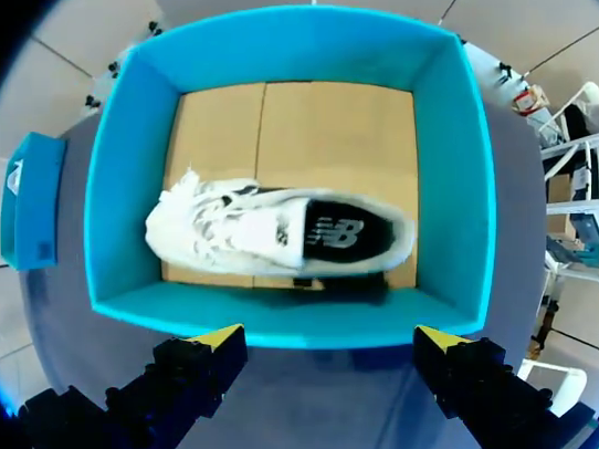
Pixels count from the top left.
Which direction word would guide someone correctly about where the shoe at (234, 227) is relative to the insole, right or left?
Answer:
left
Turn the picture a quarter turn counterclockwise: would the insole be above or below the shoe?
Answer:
above
